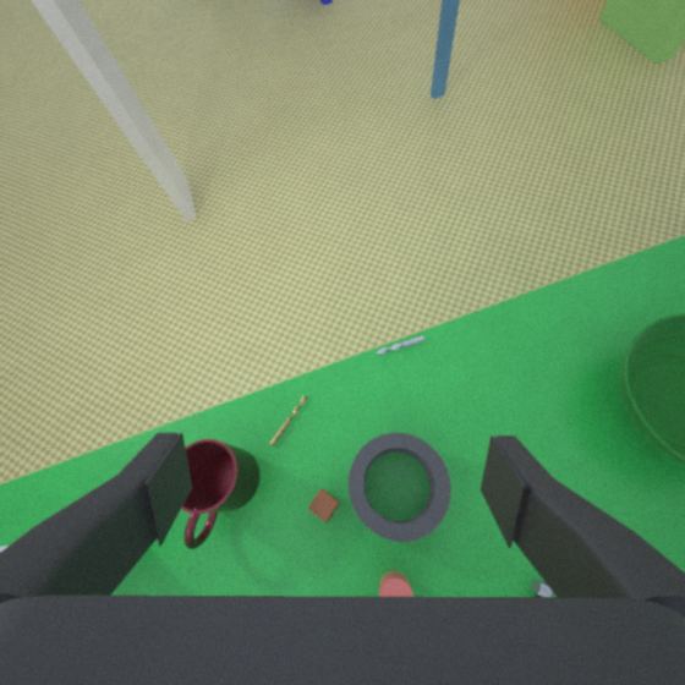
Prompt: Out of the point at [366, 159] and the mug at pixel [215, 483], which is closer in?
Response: the mug at pixel [215, 483]

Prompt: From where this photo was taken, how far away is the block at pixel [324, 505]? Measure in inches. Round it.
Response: 16 in

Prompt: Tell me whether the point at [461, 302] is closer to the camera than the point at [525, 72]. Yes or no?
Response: yes

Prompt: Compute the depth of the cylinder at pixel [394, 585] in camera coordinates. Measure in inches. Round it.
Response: 14 in

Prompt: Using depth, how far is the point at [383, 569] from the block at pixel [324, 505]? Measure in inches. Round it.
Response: 4 in

